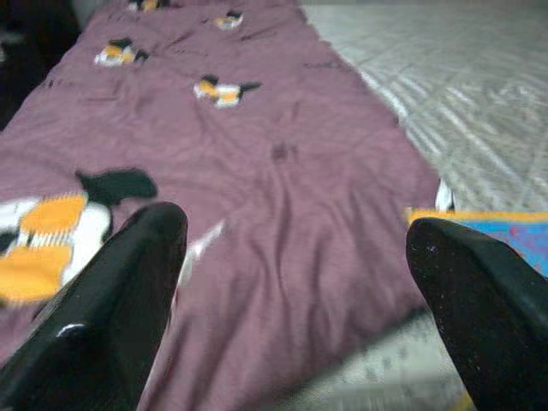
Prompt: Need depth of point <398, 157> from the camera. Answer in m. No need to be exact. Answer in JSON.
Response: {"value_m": 0.45}

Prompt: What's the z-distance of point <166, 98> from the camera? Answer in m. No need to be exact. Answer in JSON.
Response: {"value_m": 0.60}

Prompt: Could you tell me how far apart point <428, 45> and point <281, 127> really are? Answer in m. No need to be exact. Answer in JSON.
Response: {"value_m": 0.63}

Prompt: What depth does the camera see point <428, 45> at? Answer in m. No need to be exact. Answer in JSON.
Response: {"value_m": 0.92}

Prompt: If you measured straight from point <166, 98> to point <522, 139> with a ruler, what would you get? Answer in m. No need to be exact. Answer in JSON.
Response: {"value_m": 0.59}

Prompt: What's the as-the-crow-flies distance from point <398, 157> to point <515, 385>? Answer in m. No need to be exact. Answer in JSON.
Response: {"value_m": 0.41}

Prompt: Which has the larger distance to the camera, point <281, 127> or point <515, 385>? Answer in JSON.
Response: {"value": "point <281, 127>"}

